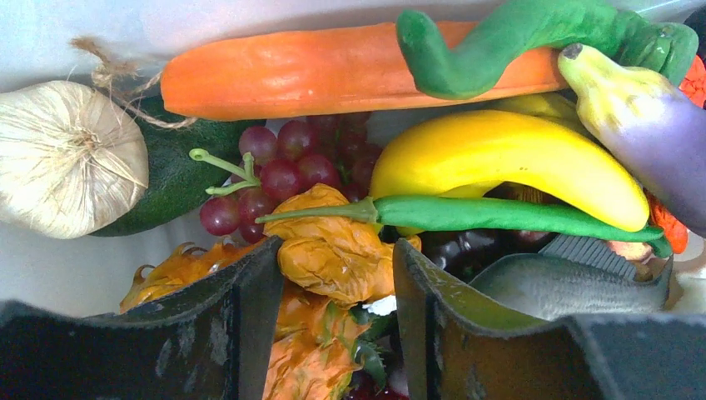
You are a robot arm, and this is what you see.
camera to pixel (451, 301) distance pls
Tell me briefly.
Approximately 8.3 centimeters.
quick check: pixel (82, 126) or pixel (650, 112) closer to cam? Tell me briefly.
It looks like pixel (82, 126) is nearer.
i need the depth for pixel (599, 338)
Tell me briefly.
3.3 centimeters or so.
